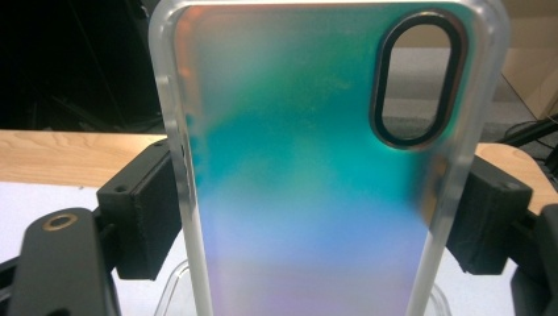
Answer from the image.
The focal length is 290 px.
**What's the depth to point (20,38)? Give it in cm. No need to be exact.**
Approximately 105 cm

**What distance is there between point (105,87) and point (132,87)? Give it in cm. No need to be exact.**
Approximately 10 cm

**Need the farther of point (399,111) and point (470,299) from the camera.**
Point (399,111)

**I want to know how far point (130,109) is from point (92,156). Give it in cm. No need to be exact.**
Approximately 112 cm

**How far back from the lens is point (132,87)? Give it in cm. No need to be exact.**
Approximately 125 cm

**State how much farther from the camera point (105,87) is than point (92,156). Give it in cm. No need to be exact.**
Approximately 85 cm

